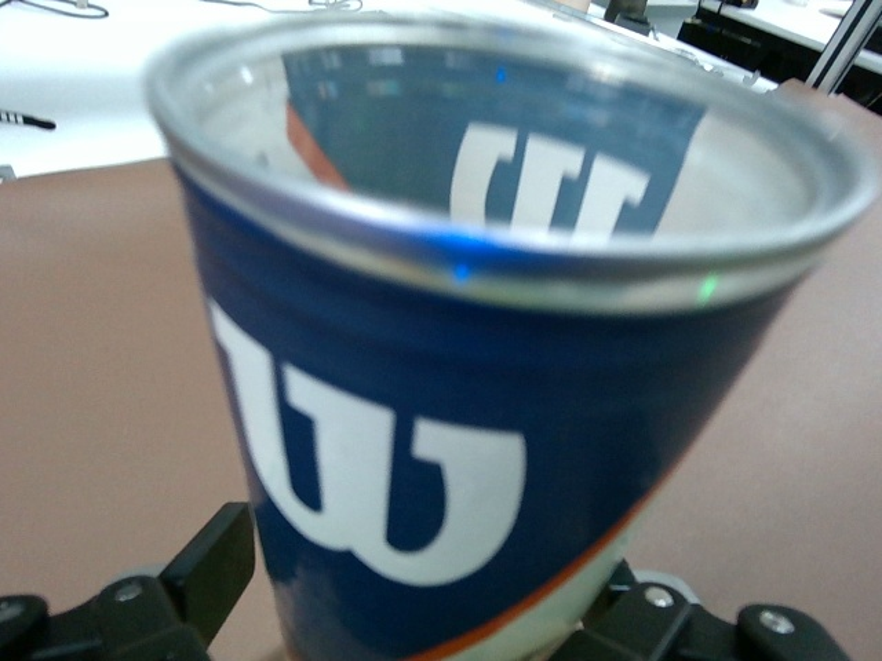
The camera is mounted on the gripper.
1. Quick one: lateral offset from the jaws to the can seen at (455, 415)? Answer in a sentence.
The lateral offset of the can seen at (455, 415) from the gripper fingertips is 1.2 centimetres to the right.
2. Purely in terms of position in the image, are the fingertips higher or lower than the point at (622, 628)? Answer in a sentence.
In the image, the fingertips appear higher than the point at (622, 628).
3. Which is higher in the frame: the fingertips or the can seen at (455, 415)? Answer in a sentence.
The can seen at (455, 415) is higher in the frame.
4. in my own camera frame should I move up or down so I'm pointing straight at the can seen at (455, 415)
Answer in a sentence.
In the wrist camera image, pointing straight at the can seen at (455, 415) requires the gripper to move up.
